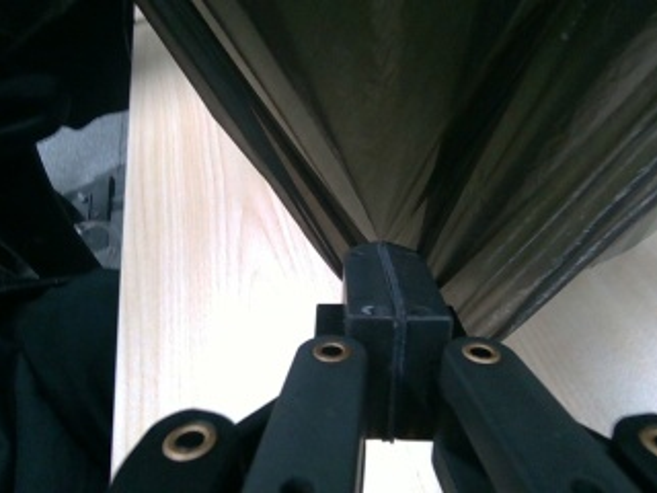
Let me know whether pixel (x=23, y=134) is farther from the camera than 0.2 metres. yep
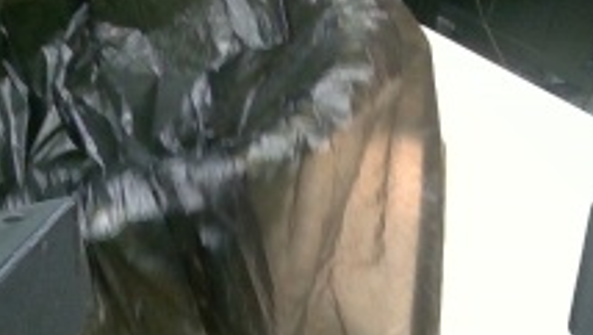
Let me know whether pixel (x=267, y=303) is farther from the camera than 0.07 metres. yep
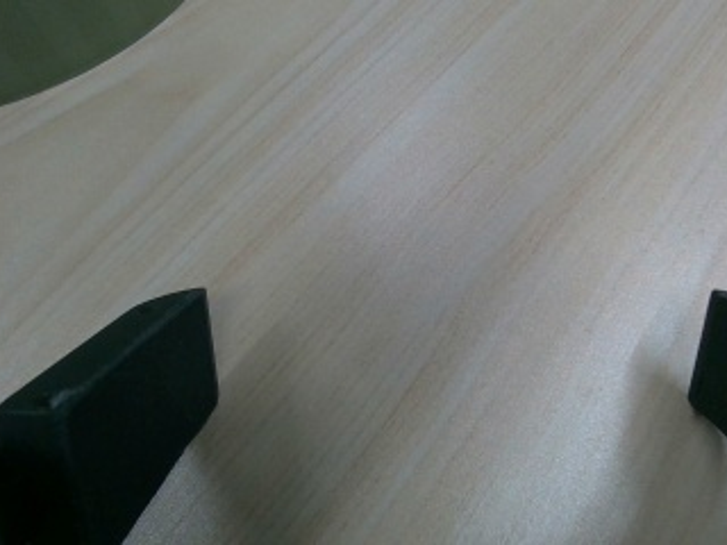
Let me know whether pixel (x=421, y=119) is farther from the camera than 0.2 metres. nope
